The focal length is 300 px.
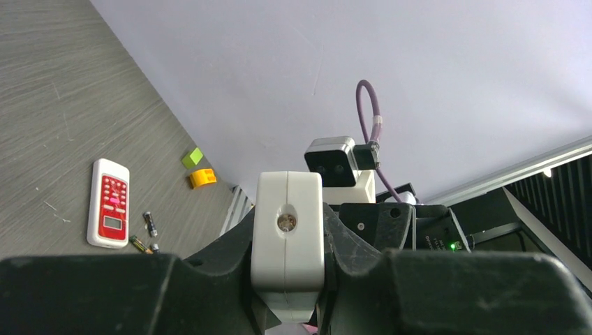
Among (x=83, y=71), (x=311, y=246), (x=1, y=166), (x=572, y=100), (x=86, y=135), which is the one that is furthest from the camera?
(x=572, y=100)

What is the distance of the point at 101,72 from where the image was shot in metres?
0.547

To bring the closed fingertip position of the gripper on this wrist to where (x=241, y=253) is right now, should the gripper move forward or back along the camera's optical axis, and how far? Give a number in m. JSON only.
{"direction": "back", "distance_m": 0.069}

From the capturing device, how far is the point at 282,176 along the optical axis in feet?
0.300

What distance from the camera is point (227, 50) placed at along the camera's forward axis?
2.183 feet

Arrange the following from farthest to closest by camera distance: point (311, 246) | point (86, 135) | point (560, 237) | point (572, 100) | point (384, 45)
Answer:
point (560, 237)
point (572, 100)
point (384, 45)
point (86, 135)
point (311, 246)

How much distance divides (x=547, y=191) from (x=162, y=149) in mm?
4734

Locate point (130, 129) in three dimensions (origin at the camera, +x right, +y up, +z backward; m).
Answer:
(-0.307, 0.072, -0.558)

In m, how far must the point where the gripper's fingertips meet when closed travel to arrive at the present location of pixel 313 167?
0.131

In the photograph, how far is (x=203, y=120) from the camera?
2.439 feet

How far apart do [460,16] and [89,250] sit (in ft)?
2.597

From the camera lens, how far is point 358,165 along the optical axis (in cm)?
26.9

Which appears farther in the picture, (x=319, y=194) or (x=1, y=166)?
(x=1, y=166)

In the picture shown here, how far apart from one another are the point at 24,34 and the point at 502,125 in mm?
972

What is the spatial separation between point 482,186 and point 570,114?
25.9 cm

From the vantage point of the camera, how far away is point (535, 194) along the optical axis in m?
4.062

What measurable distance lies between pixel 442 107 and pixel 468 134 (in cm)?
10.8

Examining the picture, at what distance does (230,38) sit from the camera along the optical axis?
654mm

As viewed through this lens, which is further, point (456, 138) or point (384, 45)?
point (456, 138)

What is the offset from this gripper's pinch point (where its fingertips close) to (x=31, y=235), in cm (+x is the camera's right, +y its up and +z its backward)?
(-29.8, -5.8, -18.9)

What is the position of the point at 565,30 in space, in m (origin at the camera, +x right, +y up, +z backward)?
(0.578, 0.295, -0.641)

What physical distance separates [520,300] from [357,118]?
2.418ft

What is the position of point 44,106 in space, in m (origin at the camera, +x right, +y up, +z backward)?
(-0.353, 0.087, -0.418)

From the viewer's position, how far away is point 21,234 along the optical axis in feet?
1.087

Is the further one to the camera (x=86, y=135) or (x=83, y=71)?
(x=83, y=71)

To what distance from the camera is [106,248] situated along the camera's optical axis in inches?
16.26

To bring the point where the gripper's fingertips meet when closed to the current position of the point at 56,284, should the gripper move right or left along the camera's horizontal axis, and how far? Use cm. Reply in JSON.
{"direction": "left", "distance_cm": 2.2}
